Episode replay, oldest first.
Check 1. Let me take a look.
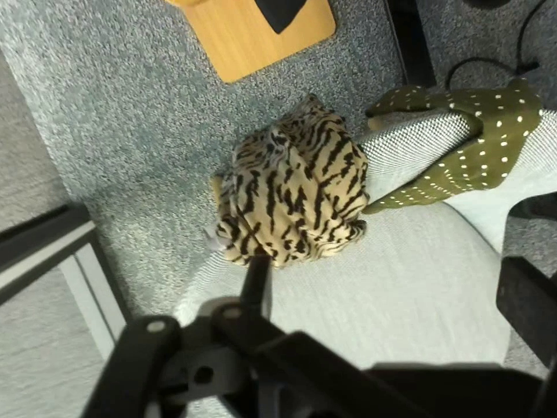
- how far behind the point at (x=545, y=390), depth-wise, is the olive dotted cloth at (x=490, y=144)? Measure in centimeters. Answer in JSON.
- {"value_cm": 21.1}
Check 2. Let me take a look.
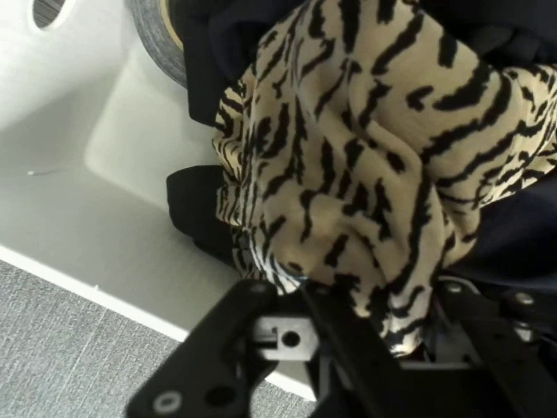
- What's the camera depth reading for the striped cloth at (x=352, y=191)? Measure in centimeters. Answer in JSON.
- {"value_cm": 12.7}
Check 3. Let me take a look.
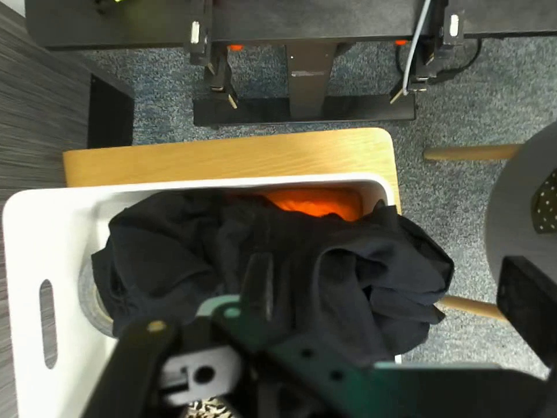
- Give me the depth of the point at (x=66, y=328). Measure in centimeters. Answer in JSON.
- {"value_cm": 51.7}
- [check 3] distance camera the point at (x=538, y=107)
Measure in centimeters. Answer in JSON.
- {"value_cm": 119.3}
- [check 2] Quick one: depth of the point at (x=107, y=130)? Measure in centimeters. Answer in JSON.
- {"value_cm": 35.0}
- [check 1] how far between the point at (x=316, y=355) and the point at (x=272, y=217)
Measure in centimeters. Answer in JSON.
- {"value_cm": 18.4}
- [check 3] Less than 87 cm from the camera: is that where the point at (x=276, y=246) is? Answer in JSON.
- {"value": true}
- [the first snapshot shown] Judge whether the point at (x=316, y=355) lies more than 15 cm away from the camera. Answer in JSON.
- {"value": false}
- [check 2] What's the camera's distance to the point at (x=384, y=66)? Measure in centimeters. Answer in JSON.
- {"value_cm": 11.3}
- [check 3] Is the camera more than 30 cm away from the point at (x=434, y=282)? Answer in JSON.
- {"value": true}
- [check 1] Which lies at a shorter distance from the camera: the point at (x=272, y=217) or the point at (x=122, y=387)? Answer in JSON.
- {"value": "point at (x=122, y=387)"}
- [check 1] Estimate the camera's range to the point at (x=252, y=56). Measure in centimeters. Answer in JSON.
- {"value_cm": 103.7}
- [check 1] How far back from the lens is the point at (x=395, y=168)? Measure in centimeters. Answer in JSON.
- {"value_cm": 31.5}
